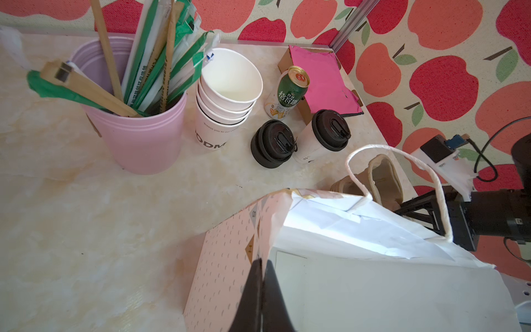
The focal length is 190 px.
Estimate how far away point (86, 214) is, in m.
0.264
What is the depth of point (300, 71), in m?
0.407
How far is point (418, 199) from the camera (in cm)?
33.0
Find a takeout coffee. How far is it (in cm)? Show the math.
Position in the image: (324, 134)
Opposite edges: (312, 119), (325, 154)
Apparent size = √((325 − 312)² + (154 − 119)²) = 37 px
True size ≈ 7.2 cm
Distance = focal length × true size ÷ apparent size = 190 × 7.2 ÷ 37 = 37.0 cm
